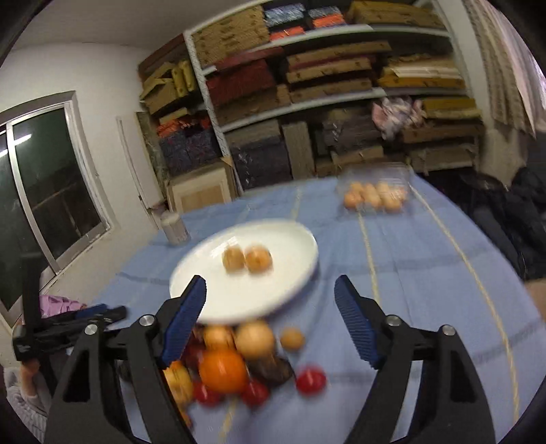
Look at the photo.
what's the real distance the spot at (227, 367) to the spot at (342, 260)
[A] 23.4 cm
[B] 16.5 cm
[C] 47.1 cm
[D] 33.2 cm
A
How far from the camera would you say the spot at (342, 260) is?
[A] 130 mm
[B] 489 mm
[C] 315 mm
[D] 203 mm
C
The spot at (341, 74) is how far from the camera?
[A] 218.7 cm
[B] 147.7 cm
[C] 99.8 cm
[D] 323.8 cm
C
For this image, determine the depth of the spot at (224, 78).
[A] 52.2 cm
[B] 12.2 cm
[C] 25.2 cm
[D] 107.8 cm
D
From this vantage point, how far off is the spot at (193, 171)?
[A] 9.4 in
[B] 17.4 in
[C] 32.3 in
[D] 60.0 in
D
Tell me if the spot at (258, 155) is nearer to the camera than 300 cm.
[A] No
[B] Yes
B
